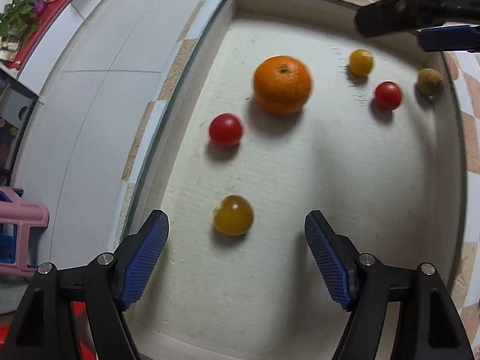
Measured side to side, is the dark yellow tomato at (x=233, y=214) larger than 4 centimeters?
Nope.

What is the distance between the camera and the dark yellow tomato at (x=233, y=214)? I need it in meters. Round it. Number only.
0.12

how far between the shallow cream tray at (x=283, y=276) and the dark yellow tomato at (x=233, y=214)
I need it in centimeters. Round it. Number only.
5

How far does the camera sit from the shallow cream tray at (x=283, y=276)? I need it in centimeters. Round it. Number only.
12

